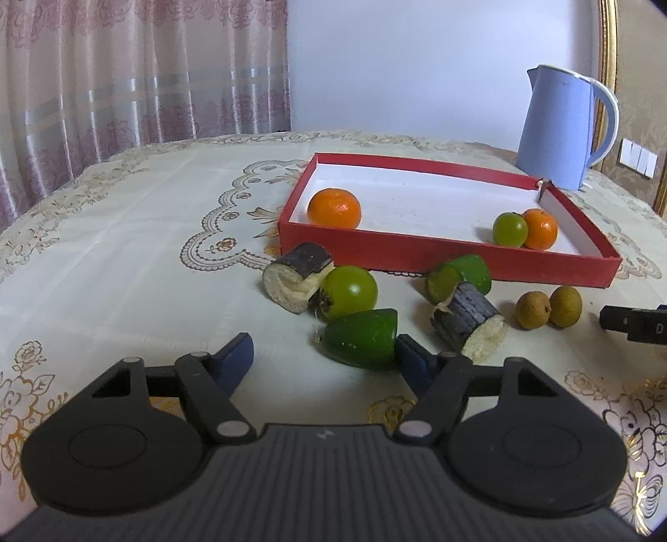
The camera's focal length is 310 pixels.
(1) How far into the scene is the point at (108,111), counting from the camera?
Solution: It's 61.0 cm away.
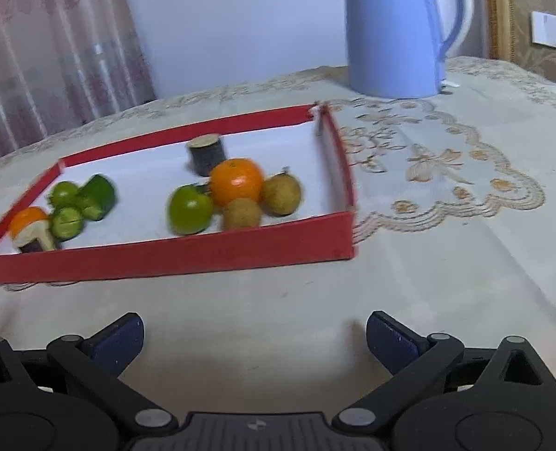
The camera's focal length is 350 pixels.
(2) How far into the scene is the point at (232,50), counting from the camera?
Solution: It's 105.7 cm away.
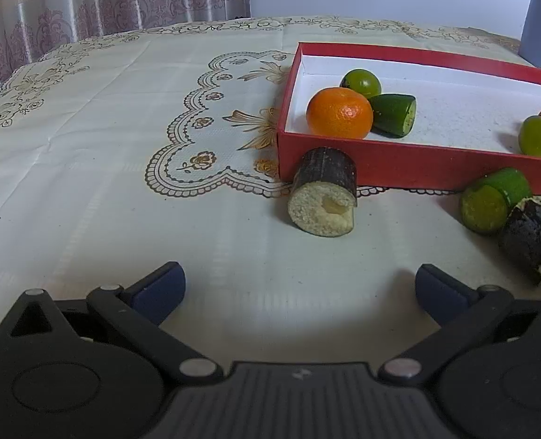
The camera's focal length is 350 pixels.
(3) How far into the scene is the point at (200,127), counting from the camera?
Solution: It's 25.8 cm away.
